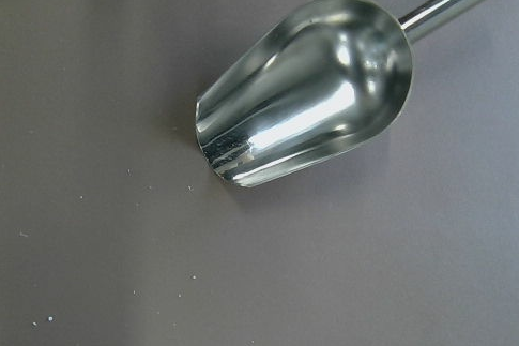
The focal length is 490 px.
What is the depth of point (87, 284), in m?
0.344
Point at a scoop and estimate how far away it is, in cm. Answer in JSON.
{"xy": [307, 93], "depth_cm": 32.5}
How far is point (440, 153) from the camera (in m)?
0.363
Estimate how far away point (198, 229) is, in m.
0.350
